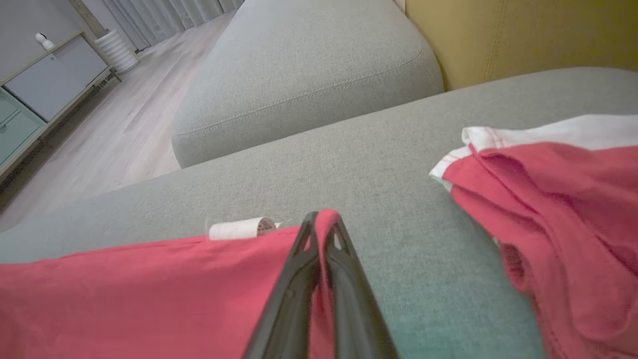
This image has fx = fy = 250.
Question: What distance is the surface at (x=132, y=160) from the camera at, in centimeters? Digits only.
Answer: 124.8

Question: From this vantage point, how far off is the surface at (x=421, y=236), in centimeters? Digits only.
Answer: 16.3

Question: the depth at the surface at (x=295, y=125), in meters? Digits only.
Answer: 0.444

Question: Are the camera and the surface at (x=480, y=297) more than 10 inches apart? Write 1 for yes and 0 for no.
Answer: 0

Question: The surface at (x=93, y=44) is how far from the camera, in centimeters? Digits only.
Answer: 219.6

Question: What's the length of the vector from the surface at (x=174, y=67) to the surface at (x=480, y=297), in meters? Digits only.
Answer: 2.673

